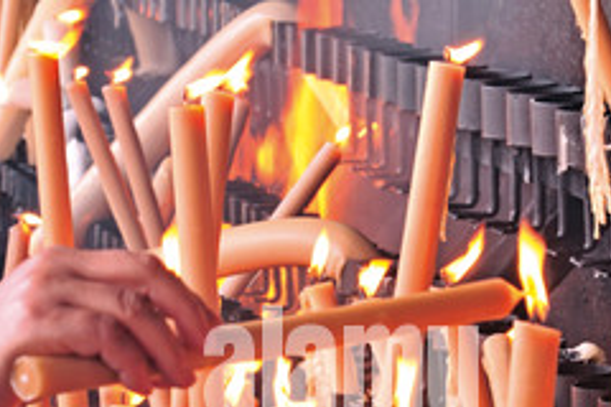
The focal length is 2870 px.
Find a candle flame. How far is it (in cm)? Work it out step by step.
Location: (533, 270)
Edges: (525, 222), (538, 319)
Size in the image = √((538 - 525)² + (319 - 222)²) = 98 px
Real size ≈ 6.1 cm
Distance = focal length · real size / size in the image = 2870 · 6.1 / 98 = 178.6 cm
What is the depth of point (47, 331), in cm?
165.2
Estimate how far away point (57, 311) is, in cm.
165.6
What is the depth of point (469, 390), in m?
1.951
